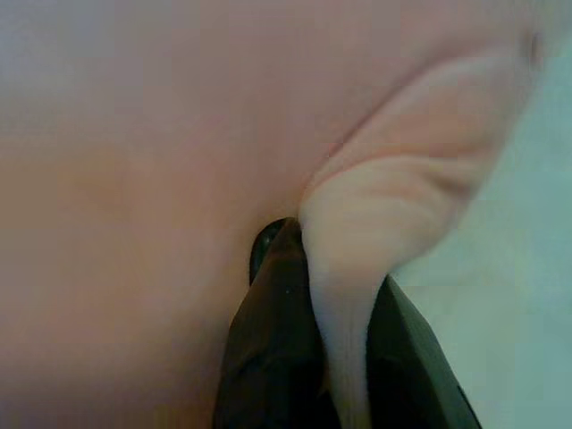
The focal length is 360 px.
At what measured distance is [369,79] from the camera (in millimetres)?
88

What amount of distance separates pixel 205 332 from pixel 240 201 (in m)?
0.032

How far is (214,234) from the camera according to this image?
0.087 m

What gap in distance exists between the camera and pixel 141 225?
8.3 centimetres

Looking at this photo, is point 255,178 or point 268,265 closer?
point 268,265

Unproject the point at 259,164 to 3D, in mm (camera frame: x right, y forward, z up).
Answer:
(-7, 90, 11)

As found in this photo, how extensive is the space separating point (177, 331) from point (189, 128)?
0.047m

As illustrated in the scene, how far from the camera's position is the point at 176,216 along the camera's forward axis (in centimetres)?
8.6

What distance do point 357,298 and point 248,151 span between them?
4.5cm

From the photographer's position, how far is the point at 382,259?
0.234 ft

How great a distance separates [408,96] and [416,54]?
10 millimetres

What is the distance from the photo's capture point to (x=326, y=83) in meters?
0.087

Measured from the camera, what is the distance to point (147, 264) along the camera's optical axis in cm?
8.1

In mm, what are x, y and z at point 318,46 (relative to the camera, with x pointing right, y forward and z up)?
(8, 86, 39)

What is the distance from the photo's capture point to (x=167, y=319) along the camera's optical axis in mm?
79

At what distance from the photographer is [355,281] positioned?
0.212 ft

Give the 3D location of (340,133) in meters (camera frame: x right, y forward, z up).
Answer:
(0.013, 0.090, 0.019)

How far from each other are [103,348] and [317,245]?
0.049 meters

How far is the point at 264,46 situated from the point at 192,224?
46 millimetres
